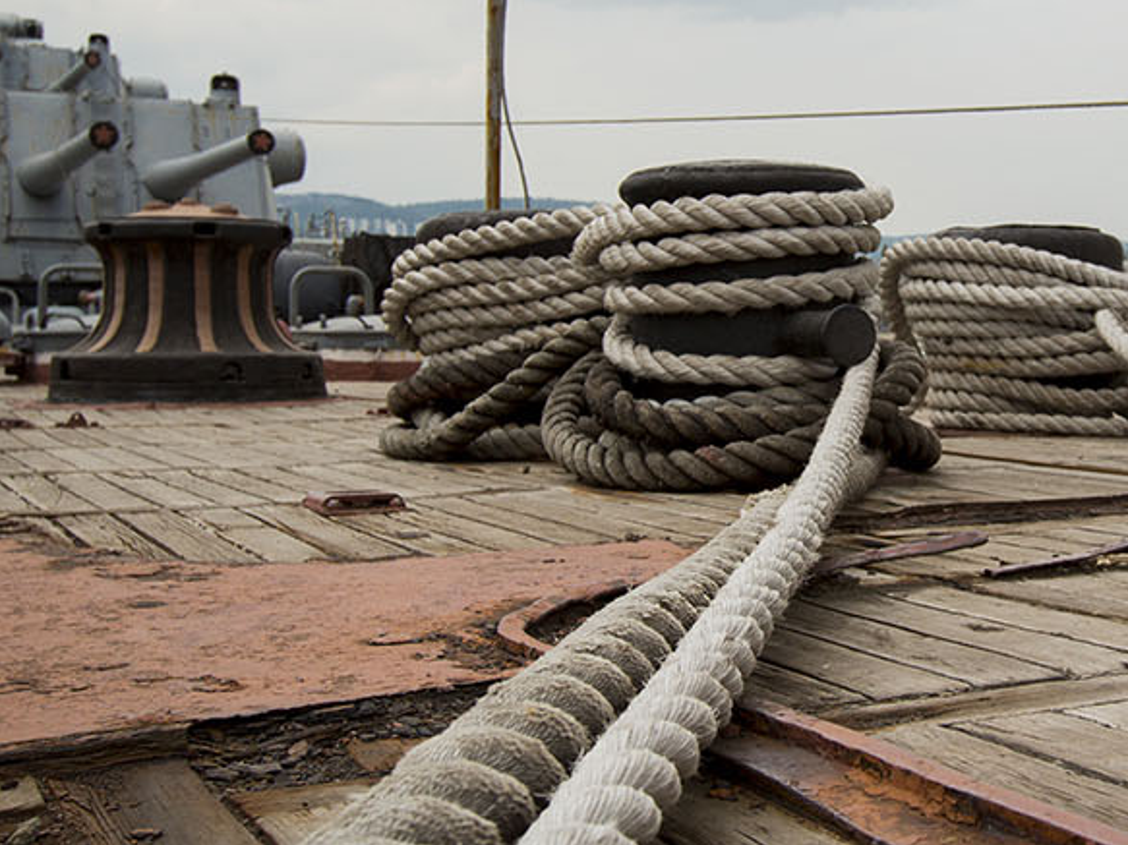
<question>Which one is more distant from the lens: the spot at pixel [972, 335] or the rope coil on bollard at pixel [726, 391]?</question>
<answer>The spot at pixel [972, 335].</answer>
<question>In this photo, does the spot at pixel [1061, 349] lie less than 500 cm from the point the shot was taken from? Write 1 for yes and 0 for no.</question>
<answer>0</answer>
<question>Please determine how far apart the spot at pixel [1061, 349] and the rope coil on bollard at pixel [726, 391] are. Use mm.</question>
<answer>1940 mm.</answer>
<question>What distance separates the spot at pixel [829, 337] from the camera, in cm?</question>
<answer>466.8 cm.</answer>
